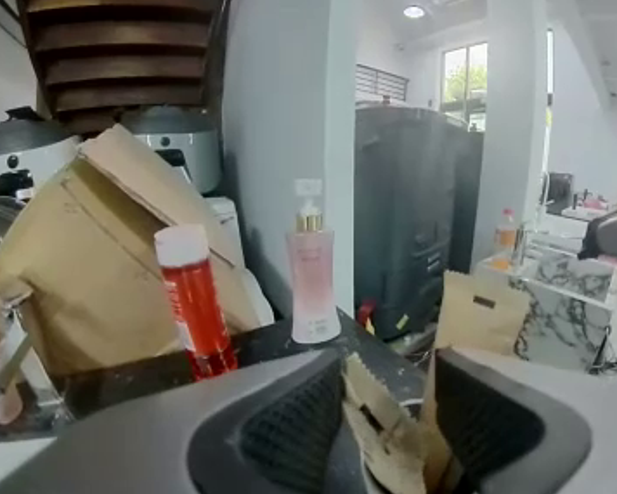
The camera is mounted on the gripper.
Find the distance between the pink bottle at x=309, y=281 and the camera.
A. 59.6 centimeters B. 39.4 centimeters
B. 39.4 centimeters
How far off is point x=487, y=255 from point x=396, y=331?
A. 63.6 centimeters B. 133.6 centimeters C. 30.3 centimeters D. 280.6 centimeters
A. 63.6 centimeters
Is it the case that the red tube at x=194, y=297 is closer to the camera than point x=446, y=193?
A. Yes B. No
A. Yes
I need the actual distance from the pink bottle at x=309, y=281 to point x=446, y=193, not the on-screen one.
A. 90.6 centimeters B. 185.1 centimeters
A. 90.6 centimeters
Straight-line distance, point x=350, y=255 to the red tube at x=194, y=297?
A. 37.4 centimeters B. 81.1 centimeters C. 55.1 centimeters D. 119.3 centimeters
C. 55.1 centimeters
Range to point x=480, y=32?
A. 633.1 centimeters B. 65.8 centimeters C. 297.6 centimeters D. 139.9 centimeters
C. 297.6 centimeters
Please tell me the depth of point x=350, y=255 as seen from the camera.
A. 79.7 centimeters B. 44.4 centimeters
A. 79.7 centimeters
